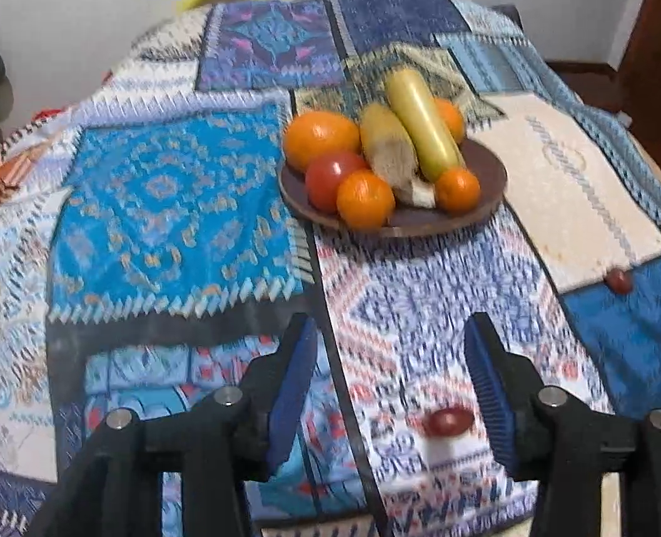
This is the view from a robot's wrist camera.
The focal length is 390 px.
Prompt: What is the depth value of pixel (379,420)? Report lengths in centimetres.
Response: 21.0 centimetres

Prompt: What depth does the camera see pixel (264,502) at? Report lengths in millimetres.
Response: 177 millimetres

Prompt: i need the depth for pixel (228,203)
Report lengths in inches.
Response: 12.0 inches

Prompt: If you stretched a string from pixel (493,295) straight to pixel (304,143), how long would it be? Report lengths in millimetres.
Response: 184 millimetres

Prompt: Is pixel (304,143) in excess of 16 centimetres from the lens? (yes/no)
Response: yes

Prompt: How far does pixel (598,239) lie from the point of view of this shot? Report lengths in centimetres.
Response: 27.9 centimetres

